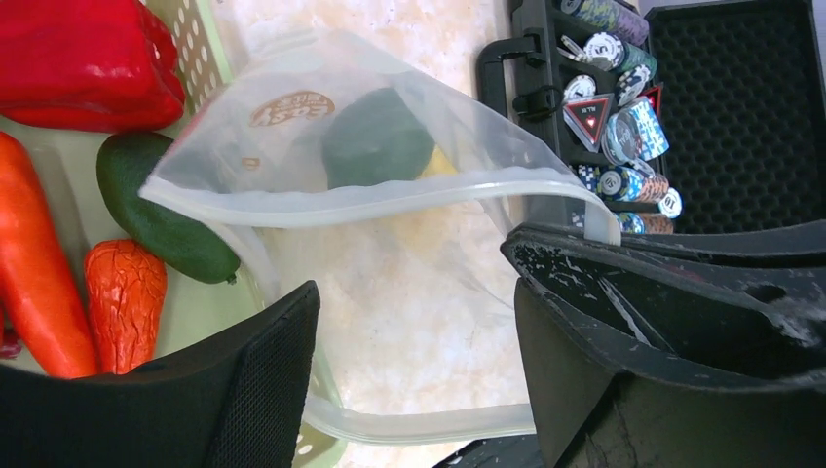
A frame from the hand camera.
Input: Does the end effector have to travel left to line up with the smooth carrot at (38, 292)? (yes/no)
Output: Yes
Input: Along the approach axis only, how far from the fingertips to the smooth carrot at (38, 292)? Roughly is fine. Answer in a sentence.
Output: The remaining forward travel before the fingers are even with the smooth carrot at (38, 292) is 3 cm.
